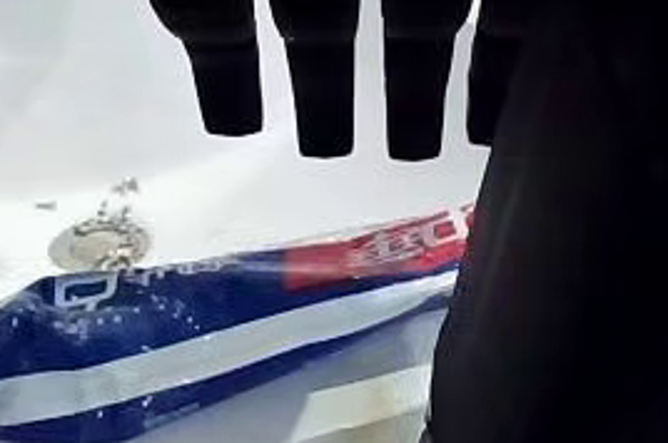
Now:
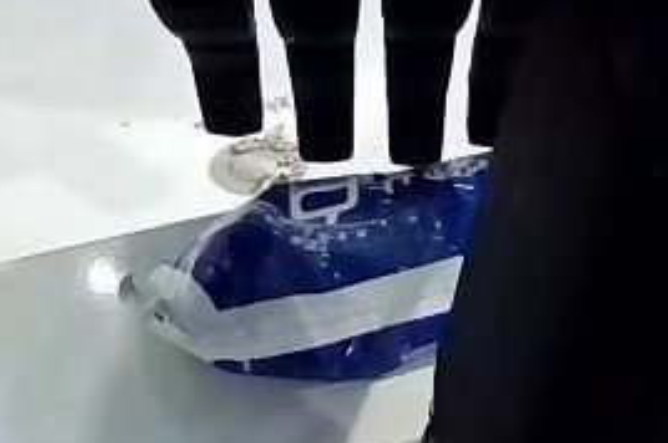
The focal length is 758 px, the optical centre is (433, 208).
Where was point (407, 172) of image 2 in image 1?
[165, 267]
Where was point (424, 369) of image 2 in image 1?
[167, 434]
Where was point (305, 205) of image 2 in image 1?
[69, 294]
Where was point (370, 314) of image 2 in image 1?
[122, 386]
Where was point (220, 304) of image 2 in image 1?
out of view
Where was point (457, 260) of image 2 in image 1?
[202, 342]
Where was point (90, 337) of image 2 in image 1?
out of view
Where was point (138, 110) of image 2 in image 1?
out of view
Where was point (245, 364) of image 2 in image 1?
out of view
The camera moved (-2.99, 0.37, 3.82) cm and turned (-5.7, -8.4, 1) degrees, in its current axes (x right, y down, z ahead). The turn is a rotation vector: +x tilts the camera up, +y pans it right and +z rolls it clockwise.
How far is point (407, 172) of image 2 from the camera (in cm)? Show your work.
Same point in image 1: (165, 267)
Lens distortion: small
Corrected for the turn = (165, 267) rotated by (5.7, 8.4, -1) degrees = (286, 194)
Parallax in x = 286 - 407 = -121 px
Pixels from centre = 286 - 433 = -147 px
Depth = (focal length · move right - pixels from centre · move ahead) / parallax = (758 · (-2.99) - (-147) · 3.82) / (-121) = (-2266.42 - (-561.54)) / (-121) = -1704.88 / (-121) = 14.1 cm
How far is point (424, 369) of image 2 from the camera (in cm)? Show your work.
Same point in image 1: (167, 434)
Lens distortion: small
Corrected for the turn = (167, 434) rotated by (5.7, 8.4, -1) degrees = (294, 350)
Parallax in x = 294 - 424 = -130 px
Pixels from centre = 294 - 433 = -139 px
Depth = (focal length · move right - pixels from centre · move ahead) / parallax = (758 · (-2.99) - (-139) · 3.82) / (-130) = (-2266.42 - (-530.98)) / (-130) = -1735.44 / (-130) = 13.3 cm
